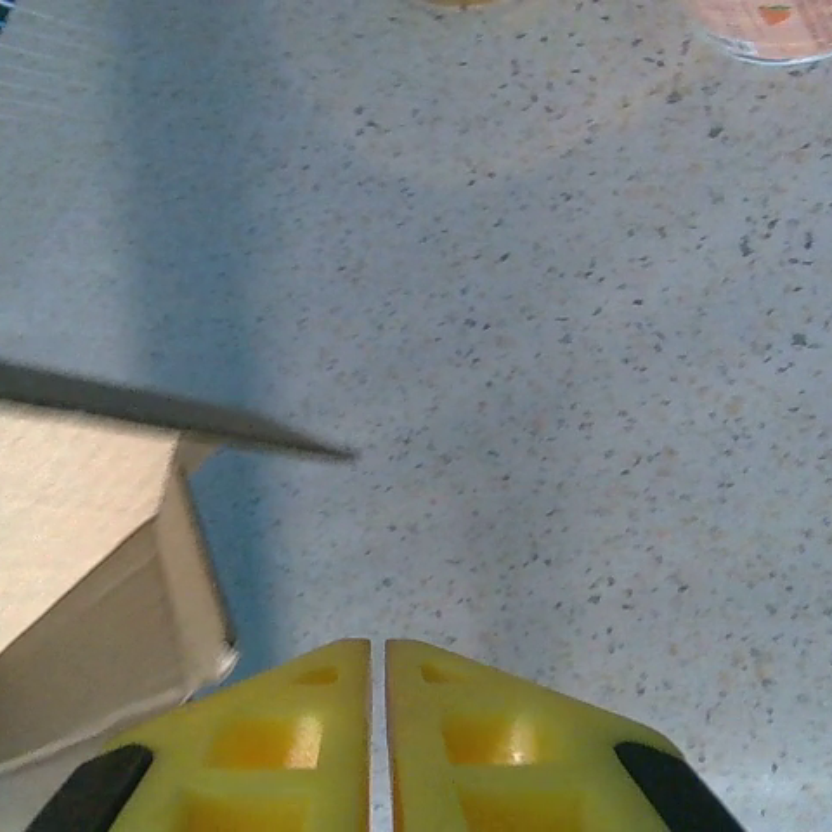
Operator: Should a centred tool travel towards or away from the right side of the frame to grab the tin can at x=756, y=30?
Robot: towards
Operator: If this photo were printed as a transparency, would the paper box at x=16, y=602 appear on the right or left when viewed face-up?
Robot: left
